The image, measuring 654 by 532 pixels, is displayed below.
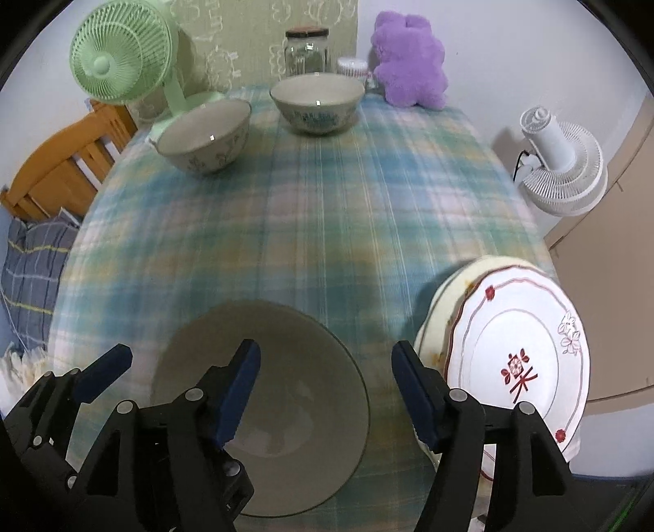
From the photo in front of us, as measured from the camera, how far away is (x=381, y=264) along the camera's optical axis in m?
0.23

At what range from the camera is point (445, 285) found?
0.600 feet

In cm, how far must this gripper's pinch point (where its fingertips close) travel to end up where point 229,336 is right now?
5.9

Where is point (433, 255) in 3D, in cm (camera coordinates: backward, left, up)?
(-23.5, -10.7, 2.5)

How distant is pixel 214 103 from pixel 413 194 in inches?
11.62

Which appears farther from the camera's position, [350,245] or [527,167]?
[527,167]

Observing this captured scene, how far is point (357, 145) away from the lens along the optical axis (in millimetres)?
308

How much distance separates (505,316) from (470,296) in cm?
5.5

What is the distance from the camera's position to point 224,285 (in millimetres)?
223

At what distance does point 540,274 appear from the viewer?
0.17 m

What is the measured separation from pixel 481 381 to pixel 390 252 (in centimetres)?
14.4

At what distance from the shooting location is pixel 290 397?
0.14 m

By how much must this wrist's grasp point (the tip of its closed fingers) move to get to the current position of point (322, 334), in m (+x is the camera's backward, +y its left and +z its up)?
(-0.004, 0.003, 0.007)

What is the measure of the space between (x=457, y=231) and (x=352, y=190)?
4.96 inches

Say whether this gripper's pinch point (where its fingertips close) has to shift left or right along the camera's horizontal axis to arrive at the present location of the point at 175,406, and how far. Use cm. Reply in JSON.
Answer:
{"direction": "left", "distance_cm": 5.1}

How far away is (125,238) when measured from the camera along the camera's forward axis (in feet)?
0.83

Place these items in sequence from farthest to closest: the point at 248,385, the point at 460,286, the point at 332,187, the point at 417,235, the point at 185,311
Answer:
1. the point at 332,187
2. the point at 417,235
3. the point at 185,311
4. the point at 460,286
5. the point at 248,385

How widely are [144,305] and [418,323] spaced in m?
0.27

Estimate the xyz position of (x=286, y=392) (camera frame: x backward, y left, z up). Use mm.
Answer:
(-138, 23, -66)

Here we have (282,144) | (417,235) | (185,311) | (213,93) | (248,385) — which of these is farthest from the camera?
(213,93)

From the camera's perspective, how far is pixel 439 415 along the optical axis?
6.7 centimetres

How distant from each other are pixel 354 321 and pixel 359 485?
14.0cm

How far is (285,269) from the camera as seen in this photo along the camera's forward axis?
9.05 inches

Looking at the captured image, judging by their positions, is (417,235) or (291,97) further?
(291,97)

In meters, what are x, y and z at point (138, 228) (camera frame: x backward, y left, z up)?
(-0.258, 0.244, 0.067)

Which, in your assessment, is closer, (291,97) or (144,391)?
(144,391)

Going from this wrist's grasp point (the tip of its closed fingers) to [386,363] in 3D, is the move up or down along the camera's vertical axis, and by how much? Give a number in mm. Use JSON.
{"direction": "down", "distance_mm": 31}
